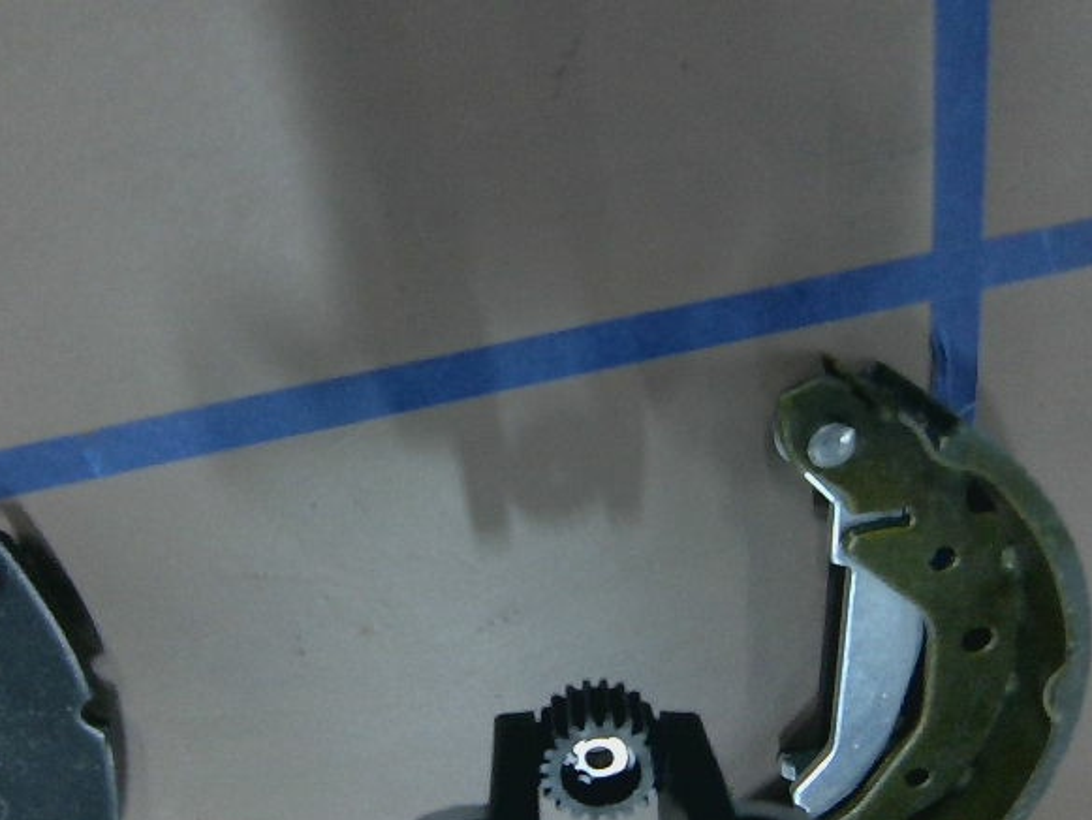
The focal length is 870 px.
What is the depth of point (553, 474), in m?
0.180
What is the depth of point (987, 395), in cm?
18.4
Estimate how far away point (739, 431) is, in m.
0.180
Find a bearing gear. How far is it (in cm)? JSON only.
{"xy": [596, 760], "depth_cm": 15.5}
